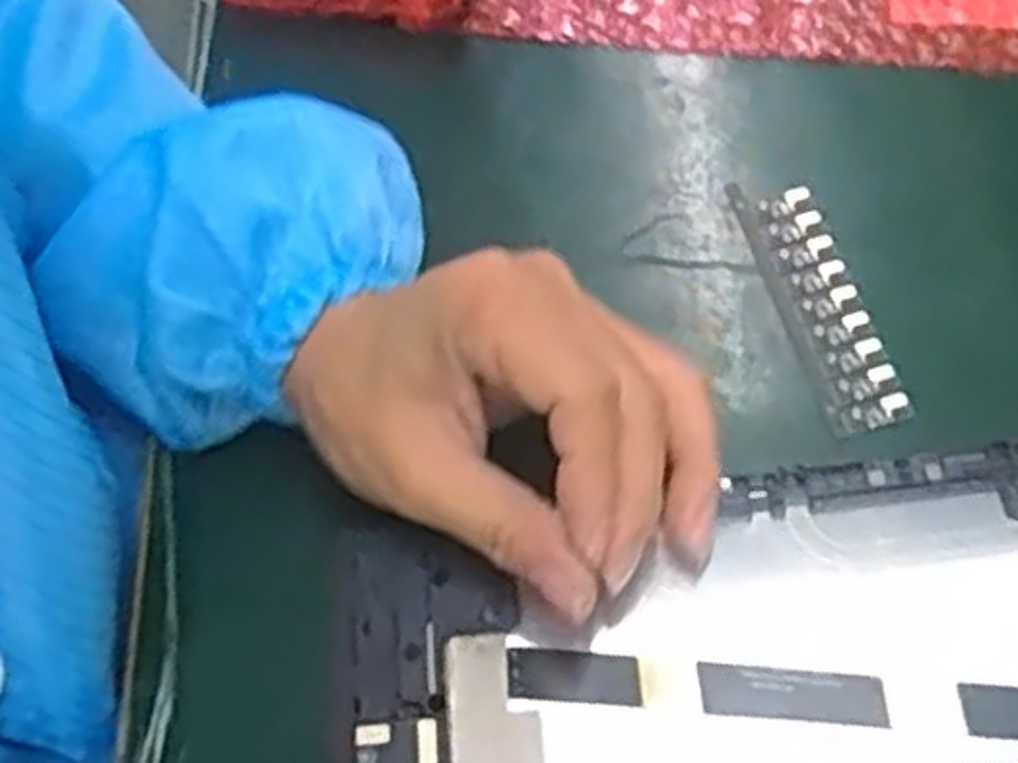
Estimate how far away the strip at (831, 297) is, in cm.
40.8
